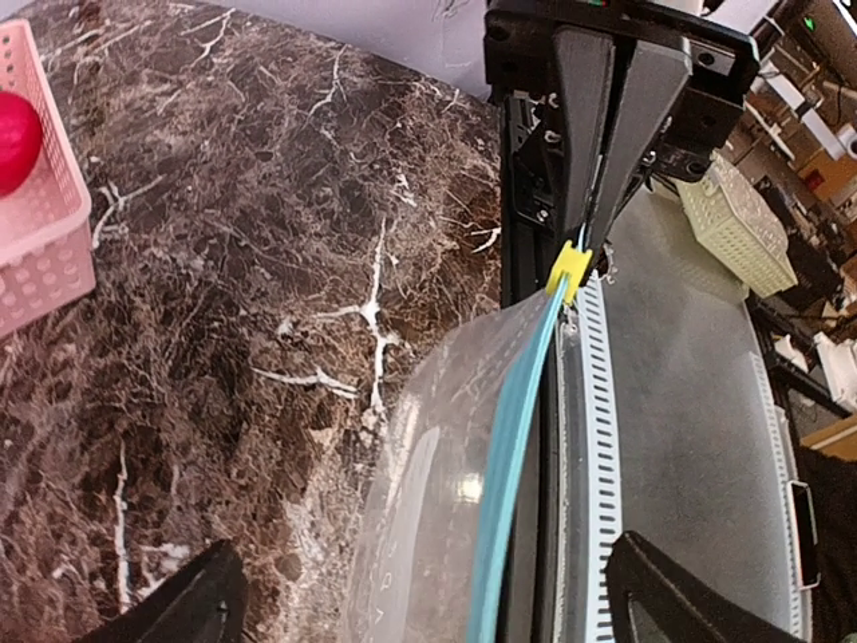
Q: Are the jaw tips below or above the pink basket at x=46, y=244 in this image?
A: below
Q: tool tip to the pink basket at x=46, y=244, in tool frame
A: 20.5 centimetres to the left, 4.9 centimetres up, 12.8 centimetres forward
